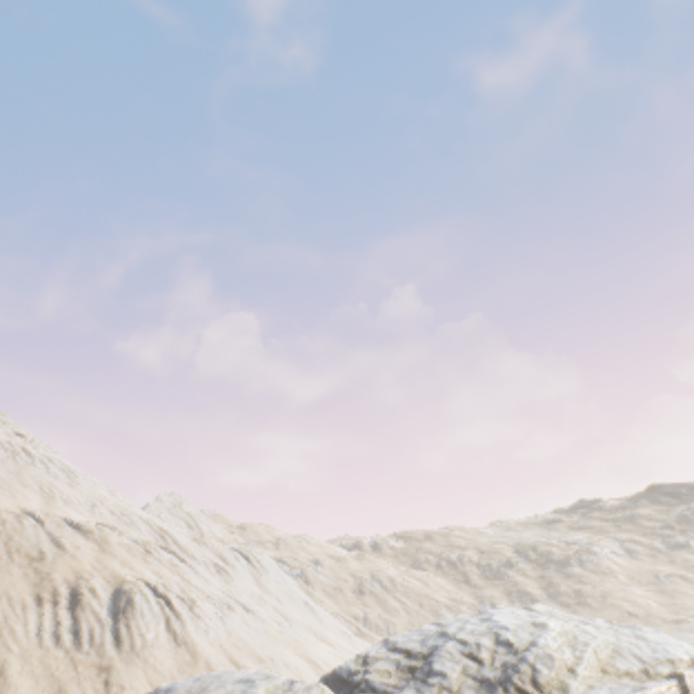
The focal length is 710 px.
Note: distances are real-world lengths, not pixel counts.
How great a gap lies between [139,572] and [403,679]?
38.1 metres

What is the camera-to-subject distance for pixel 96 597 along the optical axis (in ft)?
179

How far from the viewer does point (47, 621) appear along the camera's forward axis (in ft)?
167

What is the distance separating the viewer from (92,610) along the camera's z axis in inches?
2071

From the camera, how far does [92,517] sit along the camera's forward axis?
78.5 meters

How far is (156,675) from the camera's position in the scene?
4766 centimetres

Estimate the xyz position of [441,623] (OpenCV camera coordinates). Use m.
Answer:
(4.94, 14.54, 35.76)

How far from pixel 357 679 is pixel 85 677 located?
24.9 m

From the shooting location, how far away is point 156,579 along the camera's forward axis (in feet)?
199

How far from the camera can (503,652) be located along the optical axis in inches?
1192

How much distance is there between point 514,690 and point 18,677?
33.6 metres

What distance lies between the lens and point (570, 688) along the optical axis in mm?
27175

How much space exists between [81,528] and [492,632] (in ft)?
157

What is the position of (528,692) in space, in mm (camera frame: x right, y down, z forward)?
(7213, 13853, 27109)

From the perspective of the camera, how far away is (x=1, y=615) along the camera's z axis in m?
51.1

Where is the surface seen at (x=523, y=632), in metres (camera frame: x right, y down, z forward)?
(8.28, 13.50, 32.07)

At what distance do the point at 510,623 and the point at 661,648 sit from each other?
7196 mm
